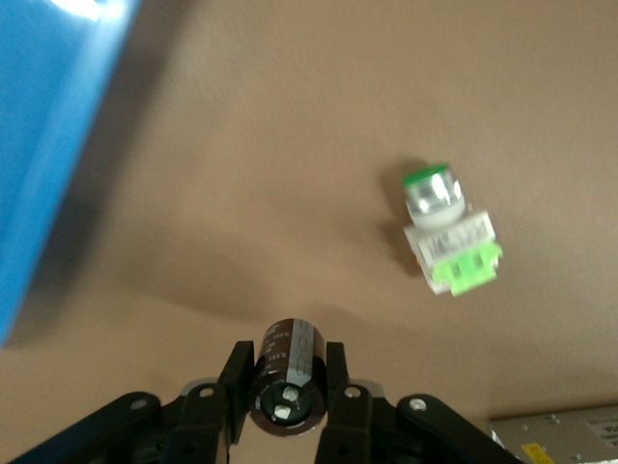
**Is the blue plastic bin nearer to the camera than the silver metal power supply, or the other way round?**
The blue plastic bin

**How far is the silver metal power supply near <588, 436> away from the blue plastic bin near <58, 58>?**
36.2 centimeters

